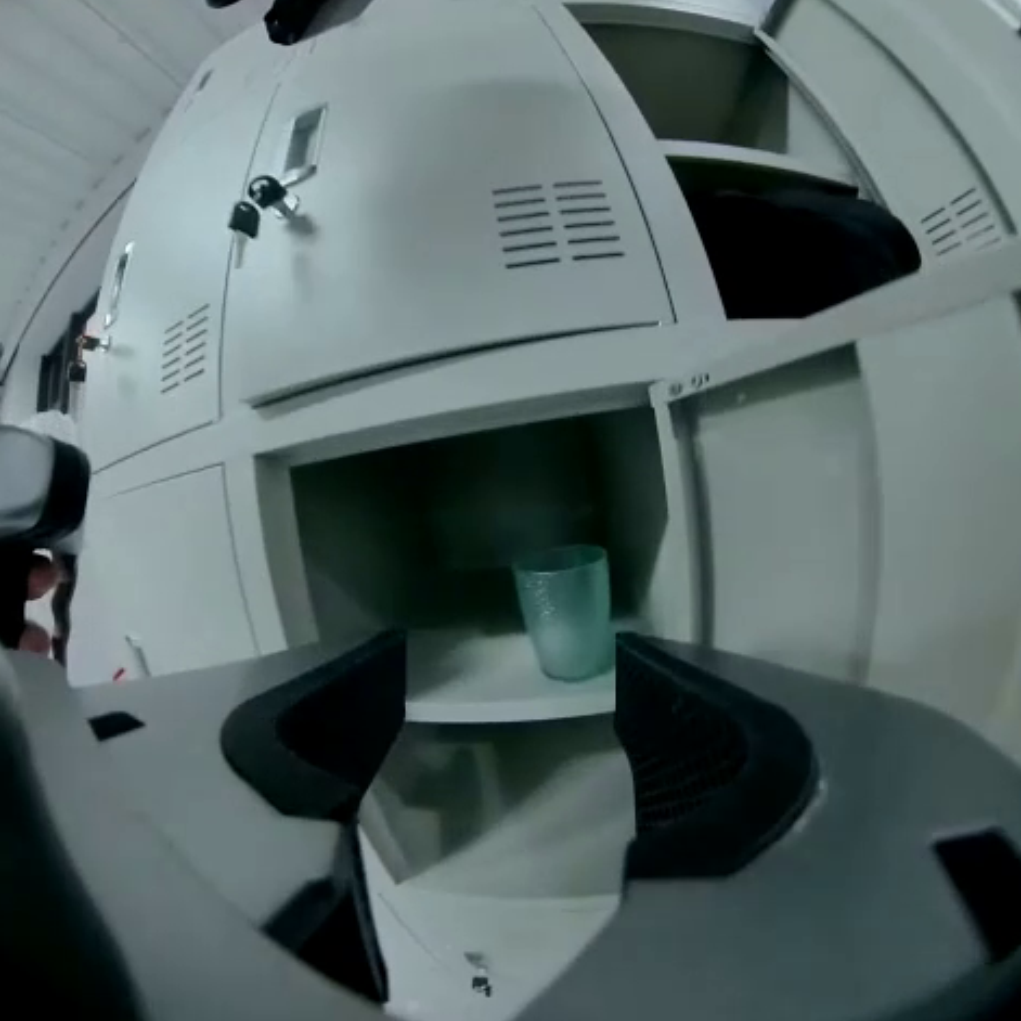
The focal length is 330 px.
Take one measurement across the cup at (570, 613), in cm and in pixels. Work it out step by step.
Real span ≈ 6.7 cm
Endpoints: (524, 621), (610, 608)
Span in the image = √((610 − 524)² + (621 − 608)²) = 87 px
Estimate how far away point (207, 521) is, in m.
0.180
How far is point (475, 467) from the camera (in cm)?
54.8
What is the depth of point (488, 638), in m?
0.332
